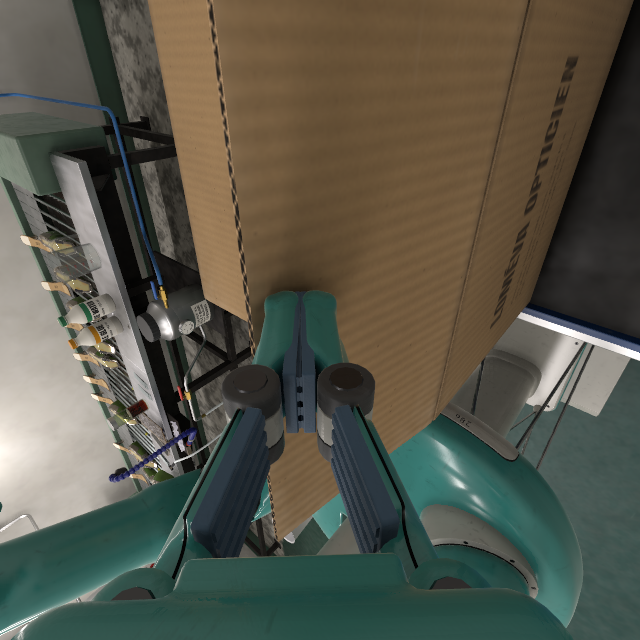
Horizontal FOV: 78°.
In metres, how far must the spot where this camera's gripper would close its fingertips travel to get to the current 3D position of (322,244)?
0.036

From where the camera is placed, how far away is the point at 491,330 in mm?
334

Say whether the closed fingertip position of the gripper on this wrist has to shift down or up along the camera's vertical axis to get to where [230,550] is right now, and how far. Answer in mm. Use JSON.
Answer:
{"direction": "down", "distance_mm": 40}

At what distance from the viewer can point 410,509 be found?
80 millimetres

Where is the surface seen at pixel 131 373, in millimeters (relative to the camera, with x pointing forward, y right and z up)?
(1932, -918, -261)

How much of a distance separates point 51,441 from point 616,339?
3.382 metres

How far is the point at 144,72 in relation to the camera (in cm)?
212.1

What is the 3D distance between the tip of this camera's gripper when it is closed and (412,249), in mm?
76

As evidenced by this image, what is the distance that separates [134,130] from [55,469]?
2461 millimetres

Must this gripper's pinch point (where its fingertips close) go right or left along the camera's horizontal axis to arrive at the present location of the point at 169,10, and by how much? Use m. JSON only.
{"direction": "left", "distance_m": 0.102}

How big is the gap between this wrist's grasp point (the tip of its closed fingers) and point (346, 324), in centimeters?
4.1

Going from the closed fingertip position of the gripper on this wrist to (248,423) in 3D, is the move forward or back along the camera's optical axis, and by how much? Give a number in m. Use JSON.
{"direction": "back", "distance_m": 0.046}

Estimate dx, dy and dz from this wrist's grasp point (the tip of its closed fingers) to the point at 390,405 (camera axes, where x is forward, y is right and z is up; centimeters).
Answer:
(10.0, 4.8, -4.4)

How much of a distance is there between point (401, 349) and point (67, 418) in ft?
10.808

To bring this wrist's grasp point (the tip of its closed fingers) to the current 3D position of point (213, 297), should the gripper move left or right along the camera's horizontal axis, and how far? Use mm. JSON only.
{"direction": "left", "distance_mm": 108}

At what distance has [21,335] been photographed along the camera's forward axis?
7.942 ft

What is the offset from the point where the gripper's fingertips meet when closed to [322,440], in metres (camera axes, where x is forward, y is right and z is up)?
(-0.028, 0.007, -0.026)

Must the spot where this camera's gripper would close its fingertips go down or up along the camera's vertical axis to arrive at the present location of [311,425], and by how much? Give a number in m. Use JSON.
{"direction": "down", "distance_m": 0.024}

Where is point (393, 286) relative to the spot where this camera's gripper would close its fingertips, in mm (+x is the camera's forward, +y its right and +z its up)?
(46, 40, 23)

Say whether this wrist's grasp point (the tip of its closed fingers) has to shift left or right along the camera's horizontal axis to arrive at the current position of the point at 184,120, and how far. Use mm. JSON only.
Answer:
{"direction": "left", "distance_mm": 105}
